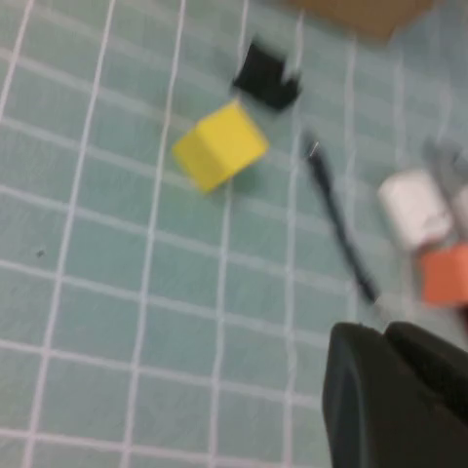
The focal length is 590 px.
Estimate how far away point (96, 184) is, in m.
0.347
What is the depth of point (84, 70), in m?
0.370
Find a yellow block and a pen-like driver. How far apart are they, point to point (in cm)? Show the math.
Yellow block: at (218, 146), depth ≈ 34.7 cm
Pen-like driver: at (336, 229), depth ≈ 41.7 cm
Difference across the image ≈ 10.2 cm
Depth difference = 41.7 - 34.7 = 7.0 cm
Distance = sqrt(difference across the image^2 + depth difference^2) = sqrt(10.2^2 + 7.0^2) = 12.4 cm
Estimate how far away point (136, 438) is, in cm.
31.3
